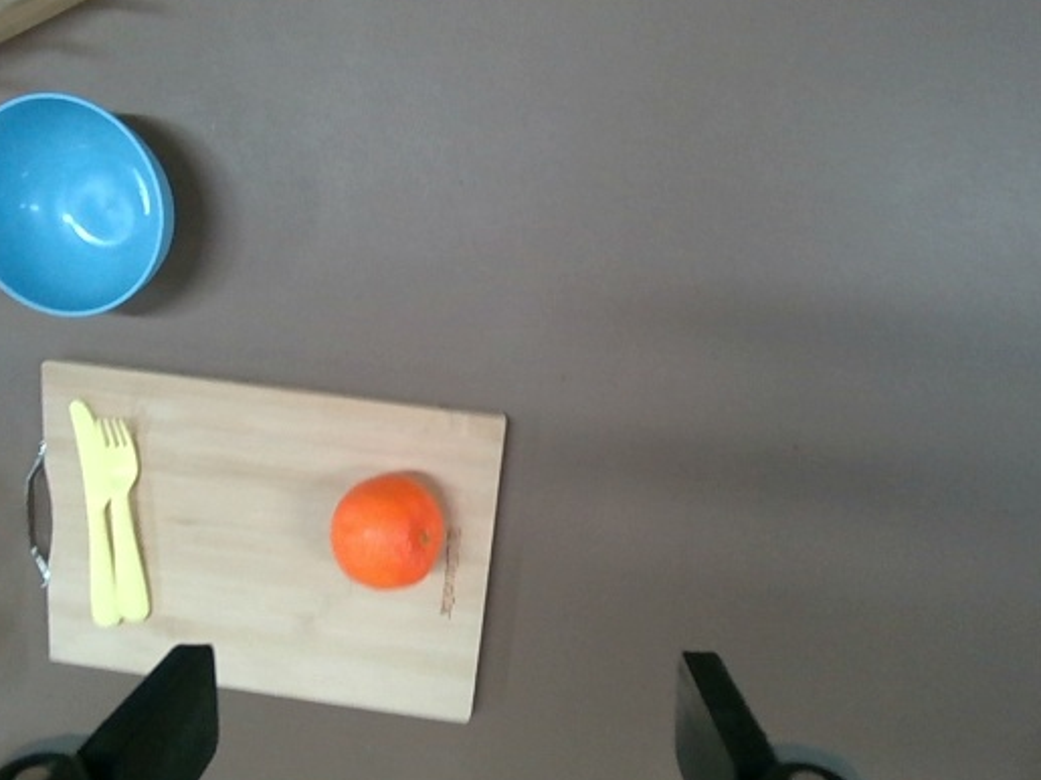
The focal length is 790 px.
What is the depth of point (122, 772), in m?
0.114
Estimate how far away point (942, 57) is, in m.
0.481
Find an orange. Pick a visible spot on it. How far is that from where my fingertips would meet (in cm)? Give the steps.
Where the fingertips would meet: pixel (448, 694), depth ≈ 16.4 cm
Orange: pixel (391, 522), depth ≈ 48.8 cm
Forward = object depth − fingertip depth = 48.8 − 16.4 = 32.4 cm
Right of the fingertips ≈ -5.6 cm
Down from the fingertips ≈ 1.5 cm
Total distance = √(forward² + right² + down²) = √(32.4² + (-5.6)² + 1.5²) = 32.9 cm
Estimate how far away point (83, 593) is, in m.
0.590
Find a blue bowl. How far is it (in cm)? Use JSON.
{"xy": [61, 192], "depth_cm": 51.9}
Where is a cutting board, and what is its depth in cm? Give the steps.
Location: (251, 465)
Opposite edges: (54, 516), (487, 569)
Size in pixels = √((487 − 54)² + (569 − 516)²) = 436 px
True size ≈ 32.3 cm
Depth = focal length × true size / size in pixels = 790 × 32.3 / 436 = 58.5 cm
